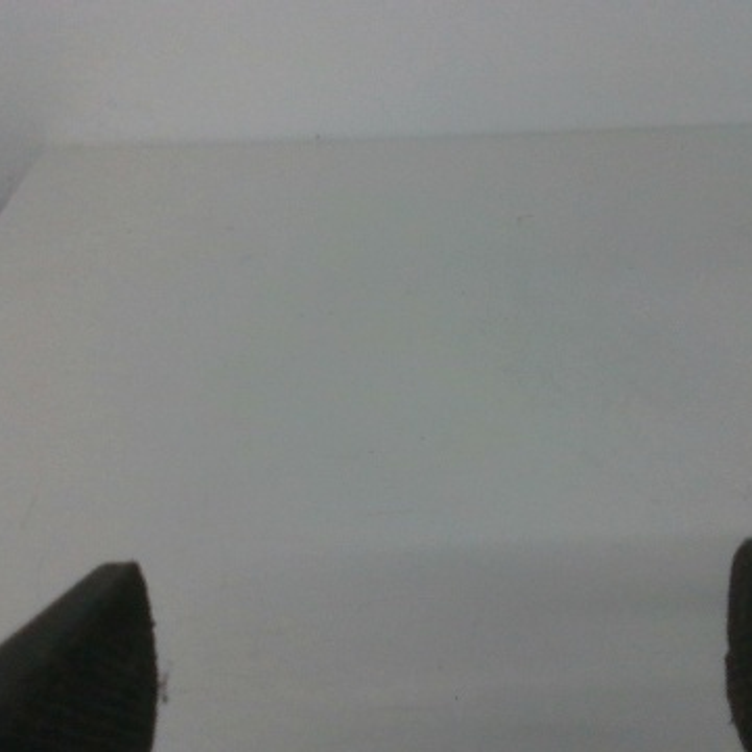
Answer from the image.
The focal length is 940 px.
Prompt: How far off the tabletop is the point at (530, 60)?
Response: Around 4.8cm.

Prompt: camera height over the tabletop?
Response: Around 22.0cm.

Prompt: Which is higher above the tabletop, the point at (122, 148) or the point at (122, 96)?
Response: The point at (122, 96).

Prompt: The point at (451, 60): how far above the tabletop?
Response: Around 5.0cm.

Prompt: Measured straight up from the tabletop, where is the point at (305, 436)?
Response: Around 0.0cm.

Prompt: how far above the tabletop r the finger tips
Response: Around 12.9cm.

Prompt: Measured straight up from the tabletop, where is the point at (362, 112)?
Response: Around 1.9cm.

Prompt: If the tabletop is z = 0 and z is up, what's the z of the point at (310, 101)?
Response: Around 2.7cm.

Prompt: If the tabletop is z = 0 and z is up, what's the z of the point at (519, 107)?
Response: Around 1.9cm.

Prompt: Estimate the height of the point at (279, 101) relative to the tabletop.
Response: Around 2.8cm.

